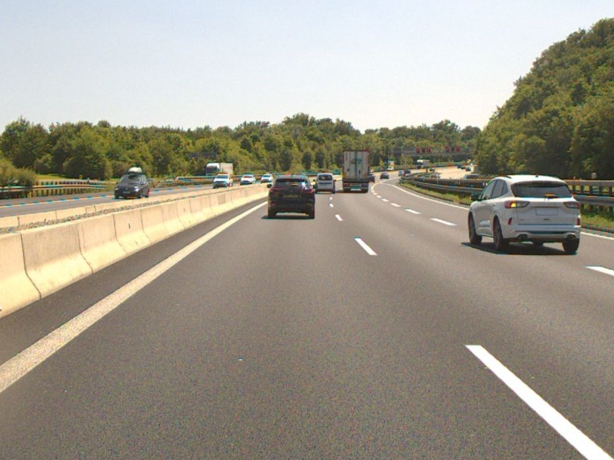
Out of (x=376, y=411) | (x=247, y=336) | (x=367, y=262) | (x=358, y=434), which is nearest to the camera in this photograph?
(x=358, y=434)

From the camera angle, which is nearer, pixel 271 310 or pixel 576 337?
pixel 576 337

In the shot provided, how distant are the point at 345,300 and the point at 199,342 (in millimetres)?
3833

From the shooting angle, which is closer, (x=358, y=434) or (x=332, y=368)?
(x=358, y=434)

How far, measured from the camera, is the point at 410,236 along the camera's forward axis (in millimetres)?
28067

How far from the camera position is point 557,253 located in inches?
875

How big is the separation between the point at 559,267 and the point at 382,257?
3491mm

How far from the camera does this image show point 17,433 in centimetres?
635

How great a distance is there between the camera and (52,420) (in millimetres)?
6745

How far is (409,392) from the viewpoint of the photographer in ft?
25.2

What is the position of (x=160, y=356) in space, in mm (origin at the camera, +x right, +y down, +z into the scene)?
(-1255, 1029, 9111)

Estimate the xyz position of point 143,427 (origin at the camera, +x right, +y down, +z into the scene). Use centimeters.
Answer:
(-99, 114, 649)

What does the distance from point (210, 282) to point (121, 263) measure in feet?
11.7

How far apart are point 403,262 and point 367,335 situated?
30.2 ft

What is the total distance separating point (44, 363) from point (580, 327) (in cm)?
547

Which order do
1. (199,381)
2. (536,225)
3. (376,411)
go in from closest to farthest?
(376,411), (199,381), (536,225)

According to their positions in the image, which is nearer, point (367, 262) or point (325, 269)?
point (325, 269)

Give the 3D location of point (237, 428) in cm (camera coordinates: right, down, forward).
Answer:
(-42, 114, 647)

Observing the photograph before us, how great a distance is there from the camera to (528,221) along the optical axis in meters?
22.0

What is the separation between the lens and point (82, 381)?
7.92 metres

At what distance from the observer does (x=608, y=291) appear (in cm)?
1484

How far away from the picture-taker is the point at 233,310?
12216mm

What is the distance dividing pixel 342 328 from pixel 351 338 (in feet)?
3.61
